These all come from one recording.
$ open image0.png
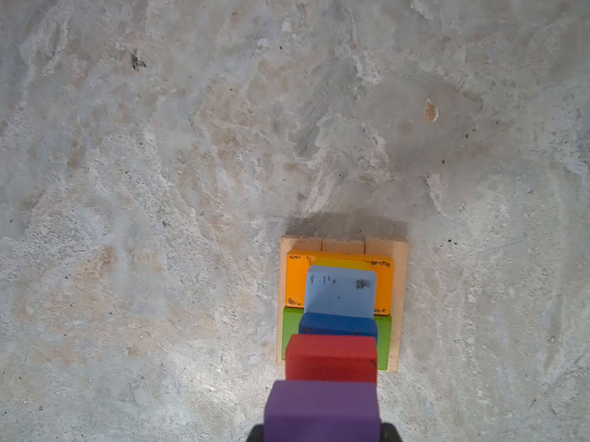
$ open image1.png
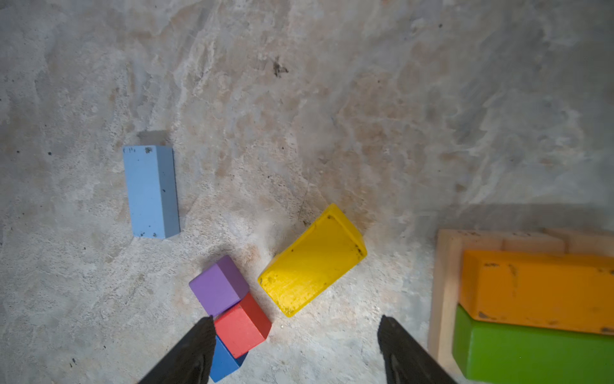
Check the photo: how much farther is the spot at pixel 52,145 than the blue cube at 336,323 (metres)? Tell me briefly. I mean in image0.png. Looks like 0.106 meters.
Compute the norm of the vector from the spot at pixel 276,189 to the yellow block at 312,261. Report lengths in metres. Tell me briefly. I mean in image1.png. Best guess: 0.052 meters.
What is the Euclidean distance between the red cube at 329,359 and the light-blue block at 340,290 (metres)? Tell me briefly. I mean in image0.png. Around 0.032 meters.
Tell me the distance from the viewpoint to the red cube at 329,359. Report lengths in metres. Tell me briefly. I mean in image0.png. 0.104 meters.
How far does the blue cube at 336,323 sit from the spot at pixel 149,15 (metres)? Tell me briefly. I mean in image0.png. Somewhere around 0.200 meters.
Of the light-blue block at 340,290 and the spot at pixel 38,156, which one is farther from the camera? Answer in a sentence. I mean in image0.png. The spot at pixel 38,156 is farther.
